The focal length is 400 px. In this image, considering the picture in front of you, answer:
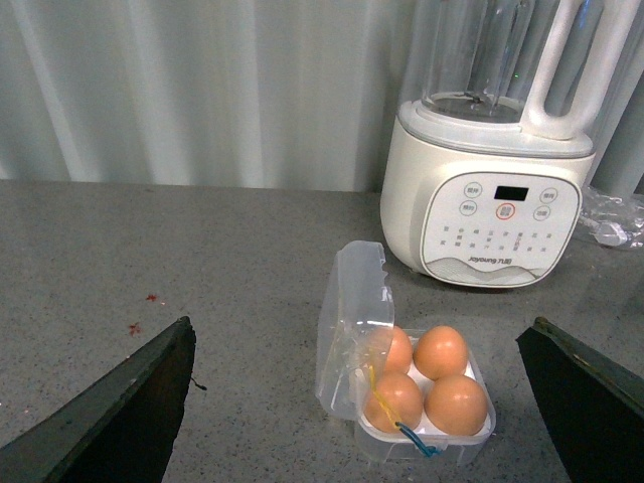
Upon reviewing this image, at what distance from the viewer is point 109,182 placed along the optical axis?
692 millimetres

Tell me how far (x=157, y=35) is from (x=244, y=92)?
0.450 ft

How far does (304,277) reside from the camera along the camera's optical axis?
1.559 feet

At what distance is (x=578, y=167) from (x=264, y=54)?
1.387 feet

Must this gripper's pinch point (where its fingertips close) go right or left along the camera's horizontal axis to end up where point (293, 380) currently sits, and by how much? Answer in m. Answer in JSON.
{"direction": "left", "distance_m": 0.033}

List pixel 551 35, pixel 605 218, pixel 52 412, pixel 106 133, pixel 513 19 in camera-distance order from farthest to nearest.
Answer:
1. pixel 106 133
2. pixel 605 218
3. pixel 513 19
4. pixel 551 35
5. pixel 52 412

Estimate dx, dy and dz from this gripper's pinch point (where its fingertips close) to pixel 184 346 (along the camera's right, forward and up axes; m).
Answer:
(-0.040, -0.009, -0.001)

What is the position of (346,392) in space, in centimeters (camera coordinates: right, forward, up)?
(1.6, 25.5, -9.2)

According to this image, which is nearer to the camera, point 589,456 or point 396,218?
point 589,456

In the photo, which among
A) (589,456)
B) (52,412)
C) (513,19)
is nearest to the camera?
(589,456)

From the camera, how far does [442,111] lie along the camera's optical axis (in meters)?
0.440

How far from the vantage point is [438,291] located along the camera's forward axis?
0.468 m

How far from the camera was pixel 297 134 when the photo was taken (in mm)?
651

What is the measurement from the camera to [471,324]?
42.4cm

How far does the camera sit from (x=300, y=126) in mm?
644

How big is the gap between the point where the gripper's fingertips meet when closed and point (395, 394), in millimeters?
197

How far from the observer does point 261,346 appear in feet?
1.242

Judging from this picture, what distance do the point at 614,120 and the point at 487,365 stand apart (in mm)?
446

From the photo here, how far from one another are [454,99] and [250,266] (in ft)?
1.031

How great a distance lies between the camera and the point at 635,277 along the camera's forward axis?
0.516 meters

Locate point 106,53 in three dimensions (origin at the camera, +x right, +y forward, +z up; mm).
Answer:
(-316, 585, 285)

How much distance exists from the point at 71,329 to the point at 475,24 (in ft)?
1.780

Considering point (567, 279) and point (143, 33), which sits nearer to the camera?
point (567, 279)

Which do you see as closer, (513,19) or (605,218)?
(513,19)

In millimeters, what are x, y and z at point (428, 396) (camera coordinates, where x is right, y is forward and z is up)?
(79, 295, -110)

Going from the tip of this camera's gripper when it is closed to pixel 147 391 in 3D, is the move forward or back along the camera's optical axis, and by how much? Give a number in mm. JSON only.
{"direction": "back", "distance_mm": 26}

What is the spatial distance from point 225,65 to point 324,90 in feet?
0.487
